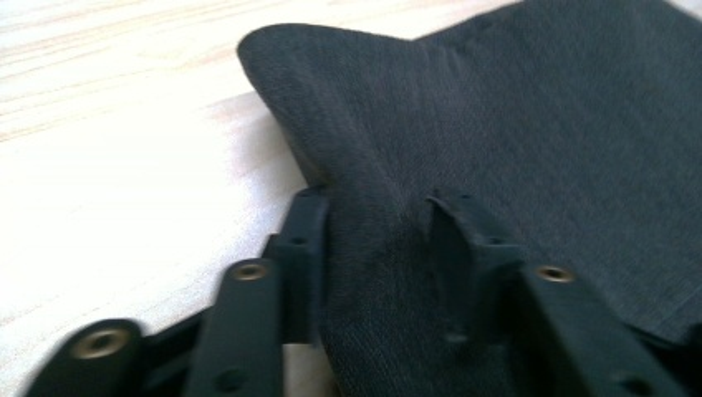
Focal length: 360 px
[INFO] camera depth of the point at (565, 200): 12 centimeters.
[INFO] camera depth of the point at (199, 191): 12 centimeters.
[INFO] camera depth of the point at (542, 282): 7 centimeters.
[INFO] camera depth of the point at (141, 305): 10 centimeters.
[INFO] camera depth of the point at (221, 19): 15 centimeters.
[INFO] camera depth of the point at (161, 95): 13 centimeters.
